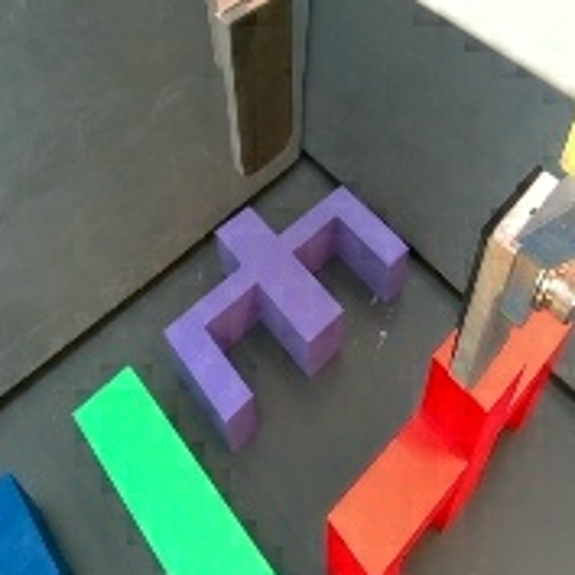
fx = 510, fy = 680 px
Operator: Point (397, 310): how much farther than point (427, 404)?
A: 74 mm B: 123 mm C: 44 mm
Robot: B
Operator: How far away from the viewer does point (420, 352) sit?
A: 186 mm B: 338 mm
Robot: B
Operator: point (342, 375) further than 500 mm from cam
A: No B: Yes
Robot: A
